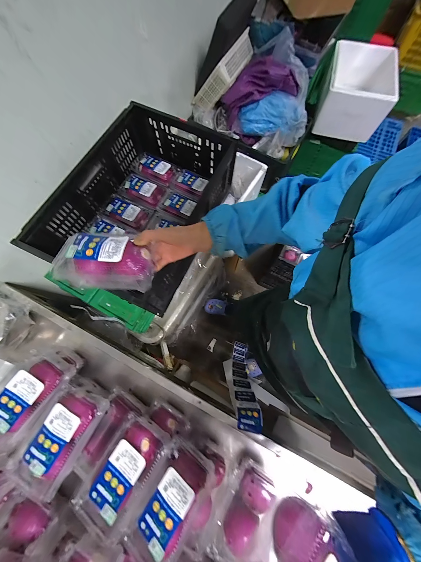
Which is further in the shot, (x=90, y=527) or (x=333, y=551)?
(x=90, y=527)

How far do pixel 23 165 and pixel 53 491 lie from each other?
0.743 m

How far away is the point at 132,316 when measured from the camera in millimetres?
697

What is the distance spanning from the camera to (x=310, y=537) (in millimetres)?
238

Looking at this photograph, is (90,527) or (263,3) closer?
(90,527)

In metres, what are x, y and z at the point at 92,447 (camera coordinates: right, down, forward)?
(-0.255, 0.360, 0.424)

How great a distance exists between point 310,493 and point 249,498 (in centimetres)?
16.7

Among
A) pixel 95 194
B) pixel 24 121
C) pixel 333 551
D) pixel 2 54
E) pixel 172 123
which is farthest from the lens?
pixel 95 194

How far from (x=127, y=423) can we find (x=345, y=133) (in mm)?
1493

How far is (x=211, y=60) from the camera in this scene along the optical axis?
0.971 metres

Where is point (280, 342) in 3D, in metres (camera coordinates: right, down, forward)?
(0.144, 0.126, 0.403)

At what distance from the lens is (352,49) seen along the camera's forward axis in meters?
0.939

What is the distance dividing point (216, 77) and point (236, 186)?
0.463 metres

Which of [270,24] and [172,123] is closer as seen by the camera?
[172,123]

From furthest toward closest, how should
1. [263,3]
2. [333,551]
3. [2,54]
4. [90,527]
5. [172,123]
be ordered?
[263,3] > [172,123] > [2,54] > [90,527] > [333,551]

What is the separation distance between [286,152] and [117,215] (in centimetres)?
96.9

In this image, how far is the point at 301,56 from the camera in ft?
2.850

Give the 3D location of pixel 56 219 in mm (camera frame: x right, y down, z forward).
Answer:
(-454, -181, 579)

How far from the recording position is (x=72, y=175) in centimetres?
56.1

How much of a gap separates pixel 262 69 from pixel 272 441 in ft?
4.638

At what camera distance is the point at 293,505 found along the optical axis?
0.877 ft

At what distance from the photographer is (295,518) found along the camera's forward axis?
10.01 inches

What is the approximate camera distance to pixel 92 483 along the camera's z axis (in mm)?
358
